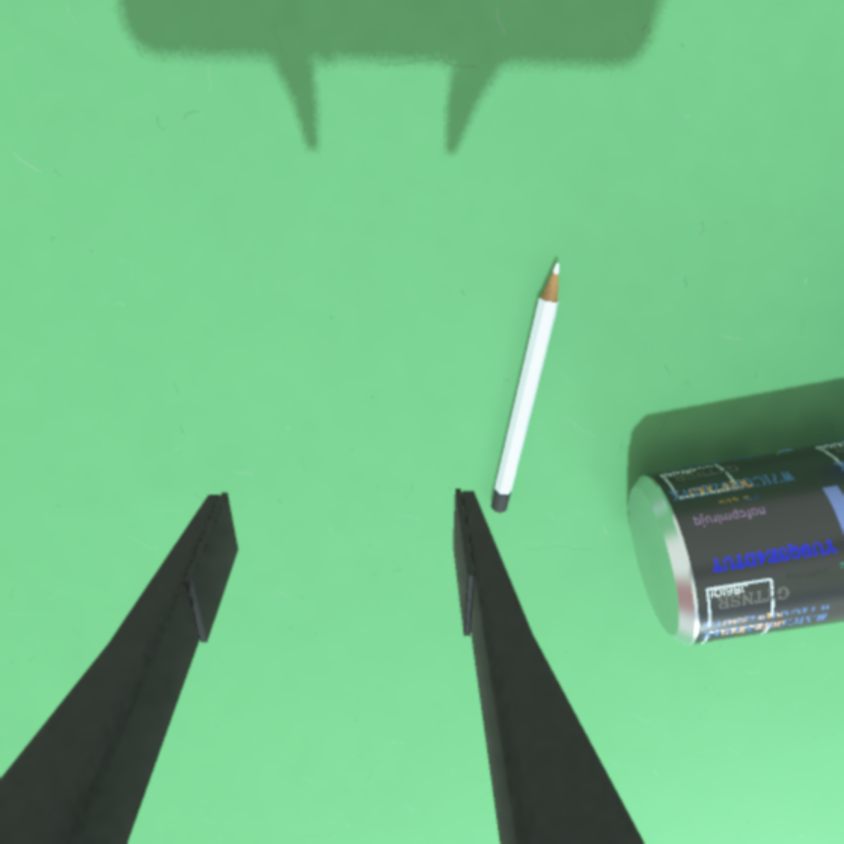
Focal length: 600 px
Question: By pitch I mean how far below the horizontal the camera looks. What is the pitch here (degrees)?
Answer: 60

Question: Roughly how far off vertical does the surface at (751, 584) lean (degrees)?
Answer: 69

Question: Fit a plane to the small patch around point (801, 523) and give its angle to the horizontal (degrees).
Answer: 51

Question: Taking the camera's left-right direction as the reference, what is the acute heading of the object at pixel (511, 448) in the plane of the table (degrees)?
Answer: 83

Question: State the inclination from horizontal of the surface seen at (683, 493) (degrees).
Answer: 85

